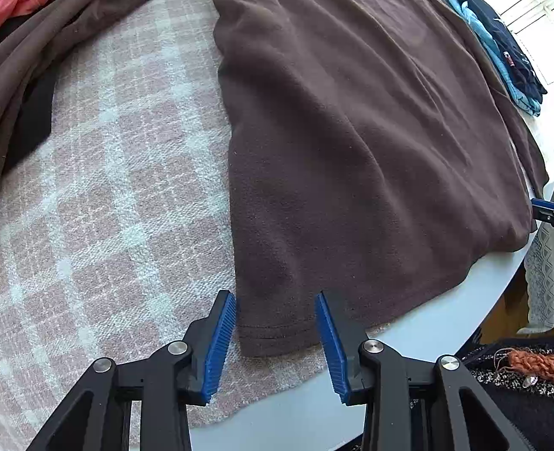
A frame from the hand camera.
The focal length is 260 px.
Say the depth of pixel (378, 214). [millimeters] 147 mm.
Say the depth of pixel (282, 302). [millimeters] 128 mm.
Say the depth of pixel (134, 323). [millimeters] 113 mm.
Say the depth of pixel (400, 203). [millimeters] 157 mm.
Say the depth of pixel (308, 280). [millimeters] 135 mm.
